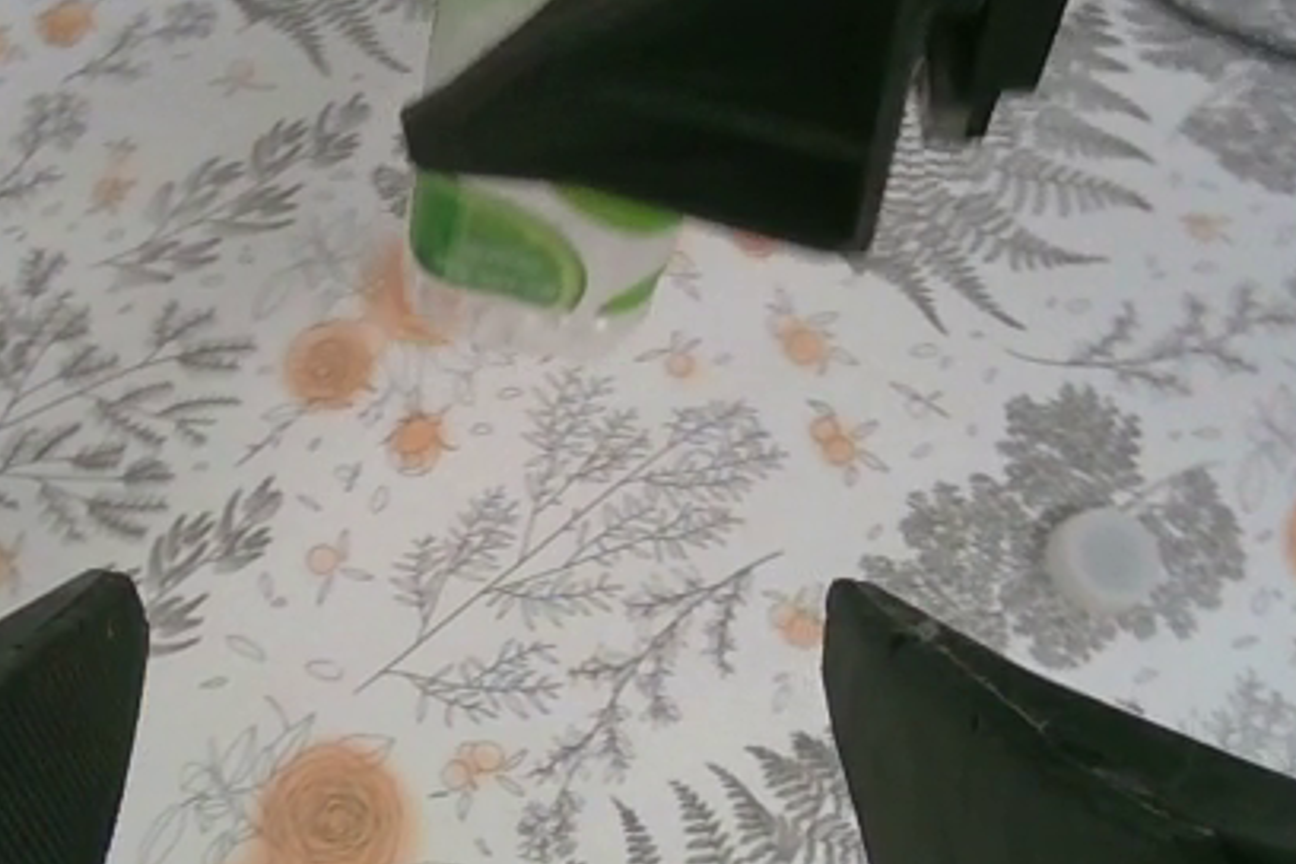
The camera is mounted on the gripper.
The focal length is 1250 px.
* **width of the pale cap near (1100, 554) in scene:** 3.5 centimetres.
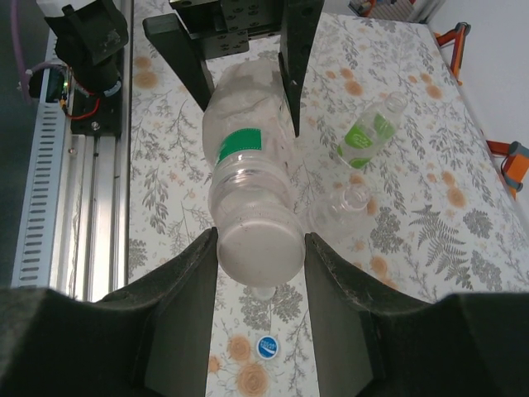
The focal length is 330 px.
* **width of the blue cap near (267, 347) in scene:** 2.8 centimetres.
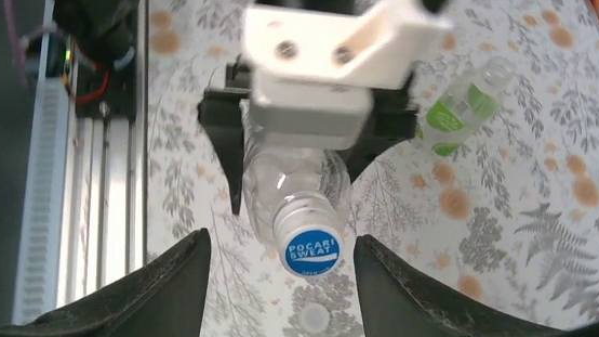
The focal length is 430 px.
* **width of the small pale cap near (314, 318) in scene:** 3.1 centimetres.
